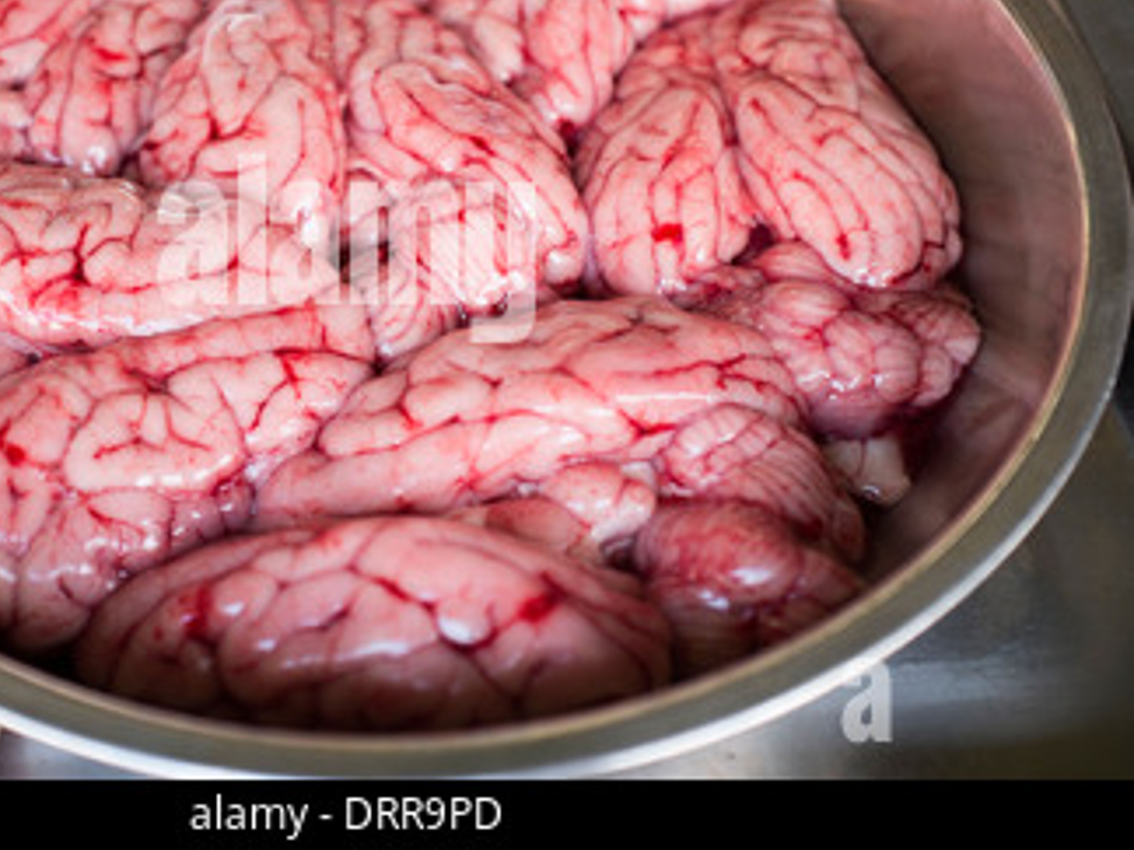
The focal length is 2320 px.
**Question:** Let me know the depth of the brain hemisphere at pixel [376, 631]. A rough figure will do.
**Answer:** 34 centimetres.

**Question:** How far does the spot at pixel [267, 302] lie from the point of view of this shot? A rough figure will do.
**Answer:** 38 centimetres.

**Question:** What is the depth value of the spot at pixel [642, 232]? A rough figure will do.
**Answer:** 40 centimetres.

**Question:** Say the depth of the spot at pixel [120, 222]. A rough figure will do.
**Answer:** 39 centimetres.

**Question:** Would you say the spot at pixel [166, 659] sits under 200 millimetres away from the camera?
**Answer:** No.

